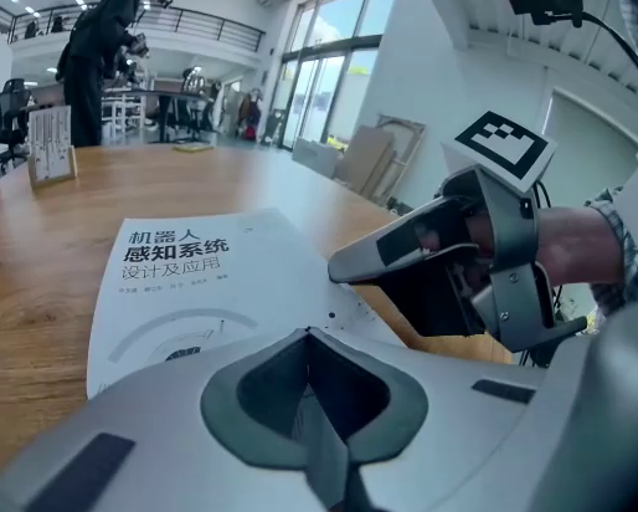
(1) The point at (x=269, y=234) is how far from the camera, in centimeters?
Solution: About 20.7 cm
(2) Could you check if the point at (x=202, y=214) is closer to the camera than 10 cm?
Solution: Nope
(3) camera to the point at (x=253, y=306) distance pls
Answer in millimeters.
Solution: About 130 mm
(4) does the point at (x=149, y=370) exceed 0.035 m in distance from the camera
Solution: Yep
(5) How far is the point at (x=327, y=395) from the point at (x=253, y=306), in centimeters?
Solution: About 7.5 cm
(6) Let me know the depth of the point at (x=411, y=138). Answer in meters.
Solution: About 2.022 m
